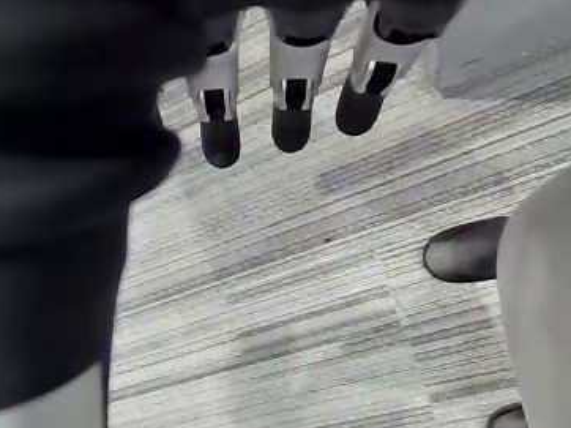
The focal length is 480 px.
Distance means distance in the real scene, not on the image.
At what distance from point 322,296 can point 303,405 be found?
160 mm

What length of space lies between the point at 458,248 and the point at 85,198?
1.950ft

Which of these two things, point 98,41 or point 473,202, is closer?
point 98,41

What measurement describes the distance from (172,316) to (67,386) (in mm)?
732

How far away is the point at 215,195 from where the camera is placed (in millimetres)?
750

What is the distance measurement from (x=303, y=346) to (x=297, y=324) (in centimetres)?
3.3

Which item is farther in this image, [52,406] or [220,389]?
[220,389]

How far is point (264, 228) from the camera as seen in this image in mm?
722

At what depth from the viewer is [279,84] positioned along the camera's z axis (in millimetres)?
170

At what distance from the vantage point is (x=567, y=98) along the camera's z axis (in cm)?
63.7

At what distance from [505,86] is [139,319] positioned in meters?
0.629

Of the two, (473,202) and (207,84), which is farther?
(473,202)

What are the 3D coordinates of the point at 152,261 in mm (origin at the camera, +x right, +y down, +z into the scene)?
(-221, 79, 772)

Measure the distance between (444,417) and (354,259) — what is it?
0.233 meters

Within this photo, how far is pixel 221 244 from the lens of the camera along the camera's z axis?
2.427 feet

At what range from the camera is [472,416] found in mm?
624

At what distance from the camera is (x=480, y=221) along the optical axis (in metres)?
0.615

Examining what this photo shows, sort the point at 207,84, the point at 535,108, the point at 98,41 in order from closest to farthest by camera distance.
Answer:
1. the point at 98,41
2. the point at 207,84
3. the point at 535,108

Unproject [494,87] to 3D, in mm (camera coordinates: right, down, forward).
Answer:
(264, -159, 658)

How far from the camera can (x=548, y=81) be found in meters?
0.643

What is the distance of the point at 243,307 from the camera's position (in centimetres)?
72.0

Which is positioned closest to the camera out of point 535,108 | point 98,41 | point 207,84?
point 98,41

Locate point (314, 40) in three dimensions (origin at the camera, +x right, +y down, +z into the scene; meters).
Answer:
(0.007, -0.045, 0.129)
